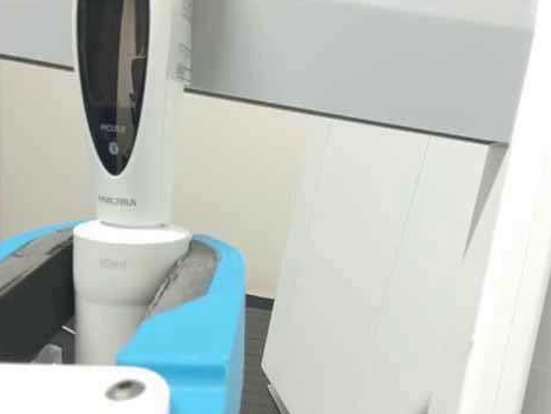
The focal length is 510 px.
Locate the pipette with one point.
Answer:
[165,74]

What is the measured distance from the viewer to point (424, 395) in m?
0.314

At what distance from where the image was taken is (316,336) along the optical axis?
444mm

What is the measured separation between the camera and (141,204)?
11.7 centimetres

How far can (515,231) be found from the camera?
0.170 m

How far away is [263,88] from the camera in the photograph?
0.595 ft

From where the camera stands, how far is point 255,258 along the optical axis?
1.006m

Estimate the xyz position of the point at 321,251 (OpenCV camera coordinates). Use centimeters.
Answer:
(4.0, 3.8, 44.4)

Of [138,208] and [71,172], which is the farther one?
[71,172]

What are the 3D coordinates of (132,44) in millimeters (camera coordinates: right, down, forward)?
(-30, -34, 109)

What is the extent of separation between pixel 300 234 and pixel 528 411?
262mm

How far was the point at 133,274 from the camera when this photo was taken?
0.114 metres

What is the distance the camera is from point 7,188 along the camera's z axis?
1.102 metres

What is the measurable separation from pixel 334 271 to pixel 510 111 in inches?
10.58

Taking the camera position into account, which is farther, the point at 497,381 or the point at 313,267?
the point at 313,267

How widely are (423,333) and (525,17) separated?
0.207 metres

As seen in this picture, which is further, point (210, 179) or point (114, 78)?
point (210, 179)

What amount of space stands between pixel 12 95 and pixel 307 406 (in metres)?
0.891
